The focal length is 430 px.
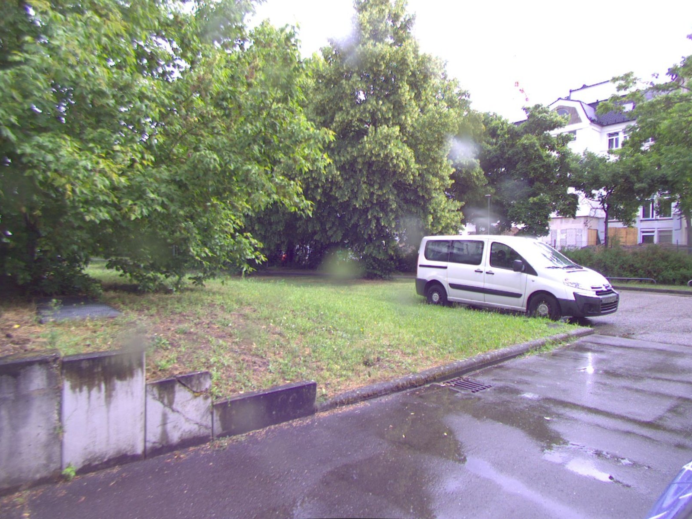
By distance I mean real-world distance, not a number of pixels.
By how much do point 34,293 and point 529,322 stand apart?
794 centimetres

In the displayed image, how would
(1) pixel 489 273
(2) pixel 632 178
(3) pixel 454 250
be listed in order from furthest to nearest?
(2) pixel 632 178, (3) pixel 454 250, (1) pixel 489 273

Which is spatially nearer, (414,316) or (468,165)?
(414,316)

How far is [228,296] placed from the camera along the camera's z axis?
7128mm

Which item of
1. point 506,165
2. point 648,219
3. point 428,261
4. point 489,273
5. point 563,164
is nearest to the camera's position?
point 489,273

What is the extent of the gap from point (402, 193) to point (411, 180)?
867mm

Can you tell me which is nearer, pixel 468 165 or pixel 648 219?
pixel 468 165

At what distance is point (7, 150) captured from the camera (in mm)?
4085

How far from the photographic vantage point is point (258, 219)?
21815mm

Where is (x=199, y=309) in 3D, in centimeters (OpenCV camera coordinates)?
(-186, 61, 549)

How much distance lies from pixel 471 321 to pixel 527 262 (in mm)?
2462

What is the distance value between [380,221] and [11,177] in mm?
14570

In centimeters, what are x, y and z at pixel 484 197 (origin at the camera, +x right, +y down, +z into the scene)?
(820, -356, 2531)

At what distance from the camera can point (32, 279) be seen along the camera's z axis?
6.18 m

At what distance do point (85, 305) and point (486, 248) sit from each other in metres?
8.26

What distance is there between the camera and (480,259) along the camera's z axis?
10461 mm

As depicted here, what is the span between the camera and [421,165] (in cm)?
1836

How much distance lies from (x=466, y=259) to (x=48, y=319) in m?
8.96

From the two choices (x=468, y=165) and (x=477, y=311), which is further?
(x=468, y=165)

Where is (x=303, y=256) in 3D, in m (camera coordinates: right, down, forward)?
(-3.30, -0.20, 33.46)

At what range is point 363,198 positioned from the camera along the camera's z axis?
17716 mm

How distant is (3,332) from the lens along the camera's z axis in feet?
12.0

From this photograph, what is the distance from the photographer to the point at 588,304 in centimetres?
846
